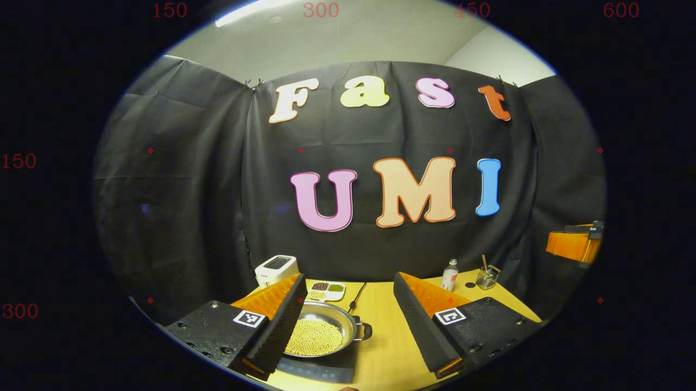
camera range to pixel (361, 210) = 70.0 cm
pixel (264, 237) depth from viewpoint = 80.8 cm
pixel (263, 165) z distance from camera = 79.2 cm
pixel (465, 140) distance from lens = 58.9 cm
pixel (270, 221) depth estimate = 79.7 cm
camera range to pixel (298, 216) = 76.5 cm
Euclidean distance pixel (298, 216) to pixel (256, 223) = 26.3 cm
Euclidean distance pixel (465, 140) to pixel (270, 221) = 100.9 cm
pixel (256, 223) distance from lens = 81.1 cm
